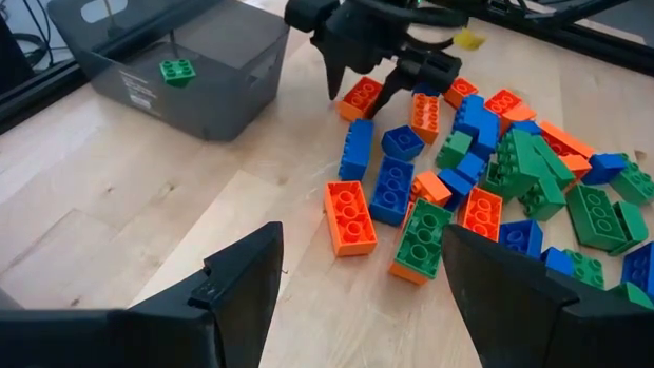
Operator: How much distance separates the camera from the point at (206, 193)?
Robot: roughly 12.3 inches
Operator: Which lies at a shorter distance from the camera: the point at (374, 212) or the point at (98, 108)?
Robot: the point at (374, 212)
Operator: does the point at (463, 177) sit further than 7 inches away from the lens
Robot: yes
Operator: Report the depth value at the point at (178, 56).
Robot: roughly 16.2 inches
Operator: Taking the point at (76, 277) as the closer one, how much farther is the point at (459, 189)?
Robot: roughly 2.6 inches
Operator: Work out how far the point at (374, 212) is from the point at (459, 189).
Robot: roughly 3.2 inches
